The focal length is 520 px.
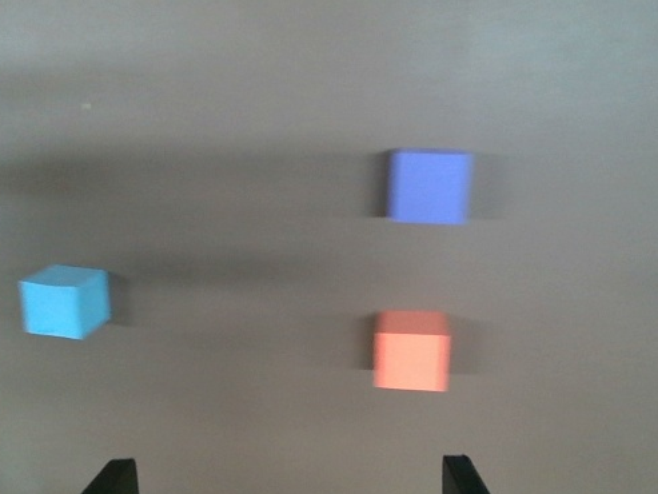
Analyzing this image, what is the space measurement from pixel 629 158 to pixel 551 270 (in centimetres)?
12.2

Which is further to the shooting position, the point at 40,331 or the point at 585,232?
the point at 40,331

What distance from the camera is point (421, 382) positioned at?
0.50 metres

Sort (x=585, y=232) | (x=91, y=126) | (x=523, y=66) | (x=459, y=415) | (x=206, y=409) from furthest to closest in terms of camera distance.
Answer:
1. (x=206, y=409)
2. (x=459, y=415)
3. (x=91, y=126)
4. (x=585, y=232)
5. (x=523, y=66)

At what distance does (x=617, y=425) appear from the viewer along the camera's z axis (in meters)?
0.55

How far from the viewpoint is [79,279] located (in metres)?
0.55

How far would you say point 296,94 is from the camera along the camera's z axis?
49.9 centimetres

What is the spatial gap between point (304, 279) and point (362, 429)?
0.19 m

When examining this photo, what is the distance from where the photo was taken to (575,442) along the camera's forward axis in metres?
0.56

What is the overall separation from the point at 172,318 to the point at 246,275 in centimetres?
10.6

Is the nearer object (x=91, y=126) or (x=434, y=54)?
(x=434, y=54)

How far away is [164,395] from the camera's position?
61.7cm

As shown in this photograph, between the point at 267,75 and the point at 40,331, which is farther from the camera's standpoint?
the point at 40,331

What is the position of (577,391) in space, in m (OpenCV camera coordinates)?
(0.265, 0.155, 0.542)

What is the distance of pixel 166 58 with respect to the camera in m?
0.51

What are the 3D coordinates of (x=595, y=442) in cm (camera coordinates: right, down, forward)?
(29.4, 21.6, 55.5)

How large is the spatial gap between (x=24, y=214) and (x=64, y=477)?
367 mm

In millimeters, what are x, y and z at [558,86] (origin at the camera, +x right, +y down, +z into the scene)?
(203, -142, 465)

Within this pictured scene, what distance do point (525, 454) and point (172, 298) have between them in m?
0.44

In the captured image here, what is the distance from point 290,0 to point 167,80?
141 millimetres

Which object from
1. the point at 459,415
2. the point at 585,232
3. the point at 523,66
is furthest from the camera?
the point at 459,415

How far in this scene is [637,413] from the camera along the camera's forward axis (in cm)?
53.9

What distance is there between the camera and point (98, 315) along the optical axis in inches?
22.38
